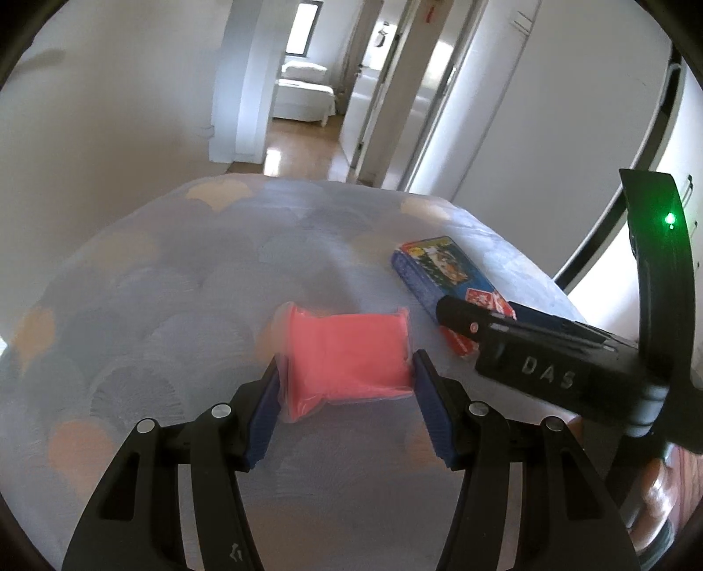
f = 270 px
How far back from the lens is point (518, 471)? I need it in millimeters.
around 105 millimeters
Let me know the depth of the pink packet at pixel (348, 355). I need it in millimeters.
around 111 millimeters
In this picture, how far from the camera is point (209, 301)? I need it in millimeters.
around 148 millimeters
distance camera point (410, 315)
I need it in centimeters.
around 18.1 centimeters
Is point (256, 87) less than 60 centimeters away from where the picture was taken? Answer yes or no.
no
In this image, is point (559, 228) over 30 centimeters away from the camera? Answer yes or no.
yes
